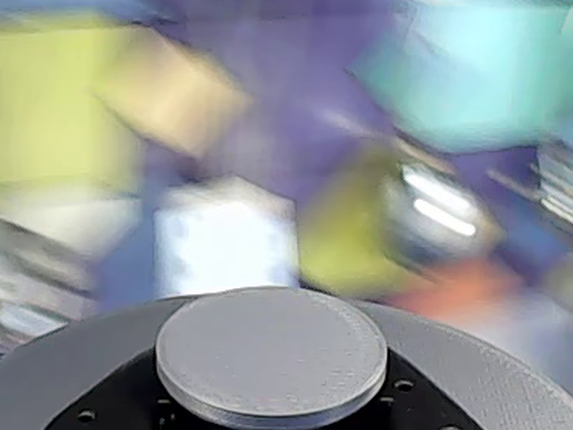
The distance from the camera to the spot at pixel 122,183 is 13.5 in.
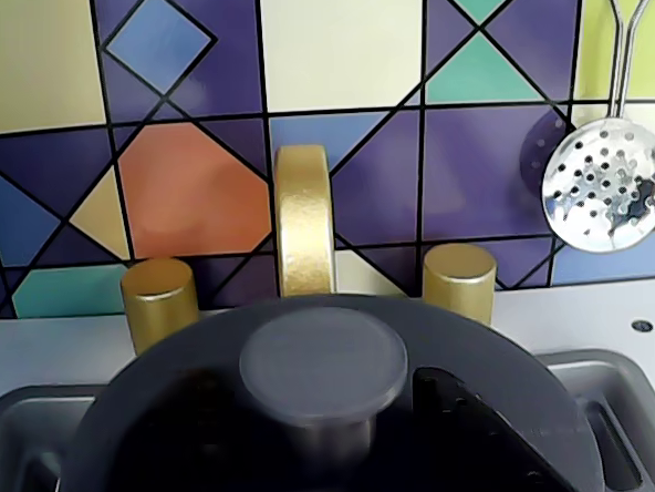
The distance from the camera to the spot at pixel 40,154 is 10.6 in.
